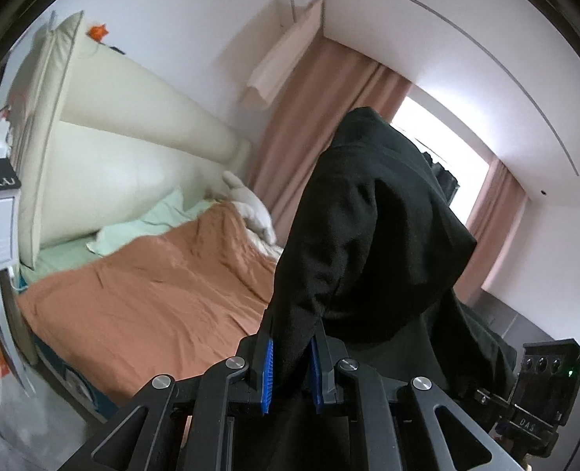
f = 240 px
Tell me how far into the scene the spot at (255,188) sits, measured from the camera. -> Depth: 77.0 in.
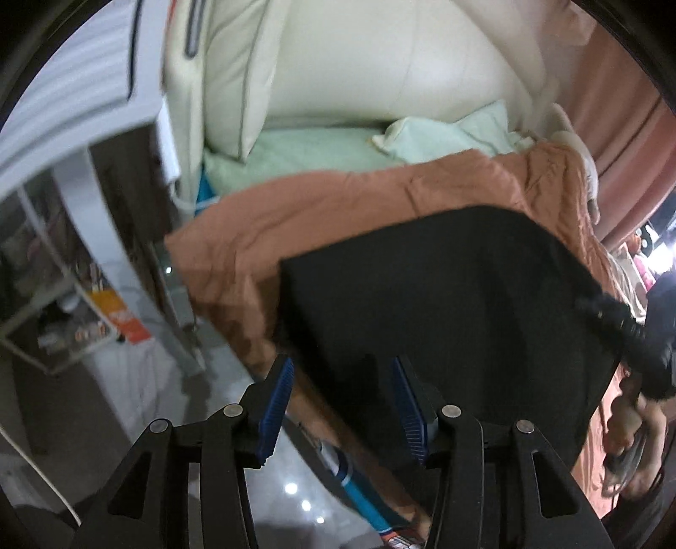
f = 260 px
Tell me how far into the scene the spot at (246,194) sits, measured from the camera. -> Depth: 8.2 in.
